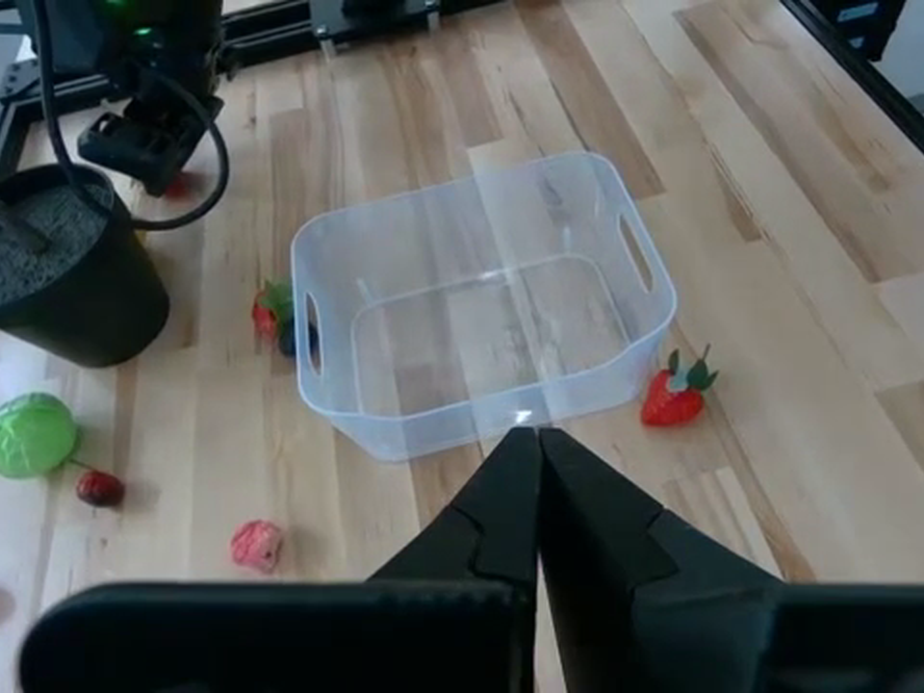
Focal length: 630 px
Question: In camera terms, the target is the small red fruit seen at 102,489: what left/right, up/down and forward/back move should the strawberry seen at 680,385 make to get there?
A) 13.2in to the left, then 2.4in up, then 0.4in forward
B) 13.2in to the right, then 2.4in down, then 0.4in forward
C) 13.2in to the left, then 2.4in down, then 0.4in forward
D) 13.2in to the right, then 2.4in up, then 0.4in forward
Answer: C) 13.2in to the left, then 2.4in down, then 0.4in forward

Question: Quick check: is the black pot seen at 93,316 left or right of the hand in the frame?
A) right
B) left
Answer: B) left

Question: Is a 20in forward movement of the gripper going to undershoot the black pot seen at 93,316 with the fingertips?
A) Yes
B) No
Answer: B) No

